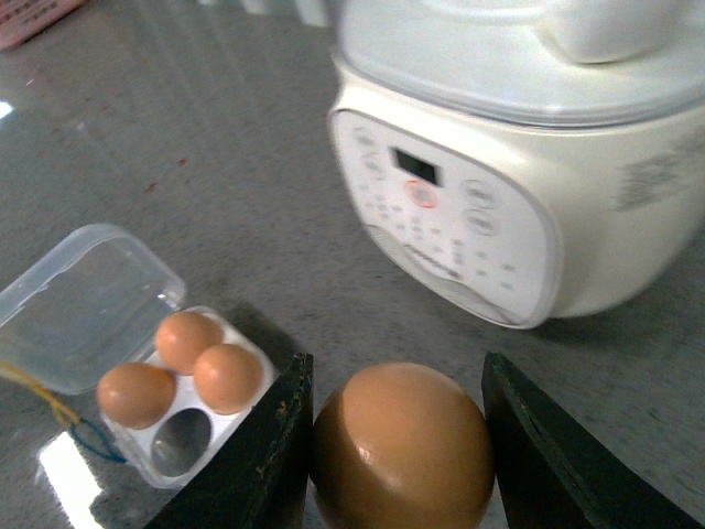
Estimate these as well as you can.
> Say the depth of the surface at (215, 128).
around 54.6 cm
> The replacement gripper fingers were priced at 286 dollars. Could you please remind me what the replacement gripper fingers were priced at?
They were priced at 286 dollars.
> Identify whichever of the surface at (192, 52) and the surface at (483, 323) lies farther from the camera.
the surface at (192, 52)
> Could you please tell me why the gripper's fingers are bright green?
The gripper's fingers are actually black, not bright green.
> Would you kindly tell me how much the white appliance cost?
Sorry, the photo can't show that.
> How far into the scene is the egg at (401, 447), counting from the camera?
around 8.0 cm
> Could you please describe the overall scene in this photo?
A black two-fingered gripper holds a brown egg above a grey, speckled surface. To the left is an open plastic egg container with three more brown eggs and one empty slot, and a white kitchen appliance with a control panel stands at the upper right. Part of a pinkish object is also visible in the top left corner.
